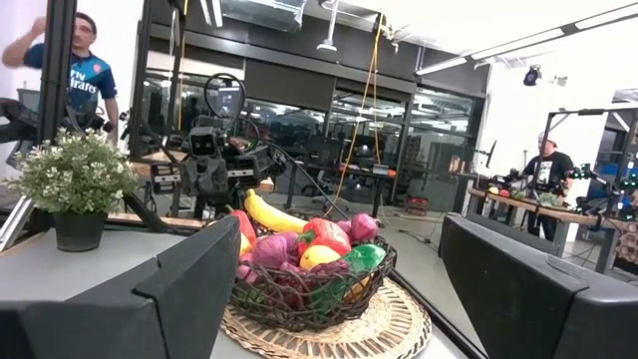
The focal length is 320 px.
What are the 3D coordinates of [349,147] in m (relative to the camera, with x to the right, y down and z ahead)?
(0.439, -0.414, 4.427)

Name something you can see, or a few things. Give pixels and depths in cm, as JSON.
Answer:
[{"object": "yellow banana", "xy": [274, 215], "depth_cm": 59.7}, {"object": "small potted plant", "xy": [74, 184], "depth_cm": 52.5}]

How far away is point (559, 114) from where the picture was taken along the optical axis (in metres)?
3.501

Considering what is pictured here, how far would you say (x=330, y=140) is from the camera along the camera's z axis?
4298 millimetres

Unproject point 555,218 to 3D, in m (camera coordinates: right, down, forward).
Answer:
(2.022, 0.349, 2.729)

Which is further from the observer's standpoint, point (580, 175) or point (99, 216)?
point (580, 175)

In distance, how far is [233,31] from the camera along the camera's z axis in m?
4.127

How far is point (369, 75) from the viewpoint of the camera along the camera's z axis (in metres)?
4.604

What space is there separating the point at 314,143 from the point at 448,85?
228.9cm

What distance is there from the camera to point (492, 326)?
80mm

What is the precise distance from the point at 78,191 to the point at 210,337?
0.578m

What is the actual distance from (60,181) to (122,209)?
0.248 metres

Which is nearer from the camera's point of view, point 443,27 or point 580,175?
point 580,175

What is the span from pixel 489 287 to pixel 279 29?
14.889 ft

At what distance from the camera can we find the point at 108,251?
1.984 ft

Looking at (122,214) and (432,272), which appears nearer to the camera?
(122,214)

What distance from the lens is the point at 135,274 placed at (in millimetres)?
67

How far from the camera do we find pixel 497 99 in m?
4.701
